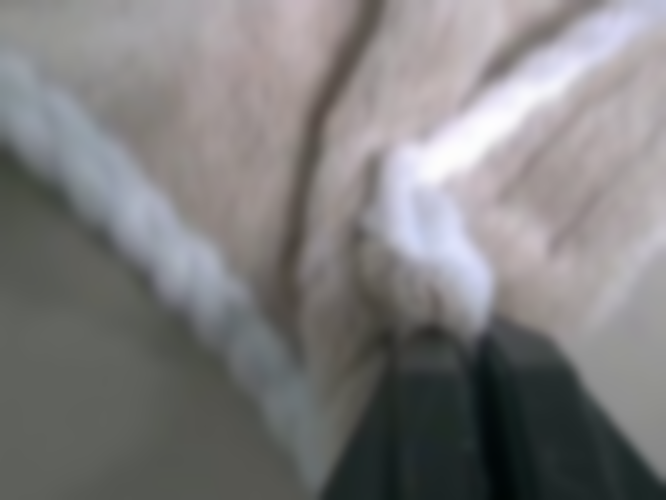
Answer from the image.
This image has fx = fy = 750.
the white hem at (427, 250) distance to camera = 9.3 cm
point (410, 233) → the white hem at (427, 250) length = 0.4 cm
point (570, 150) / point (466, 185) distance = 1.8 cm
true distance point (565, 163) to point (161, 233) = 6.2 cm
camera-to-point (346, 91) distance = 10.8 cm
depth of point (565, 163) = 11.1 cm
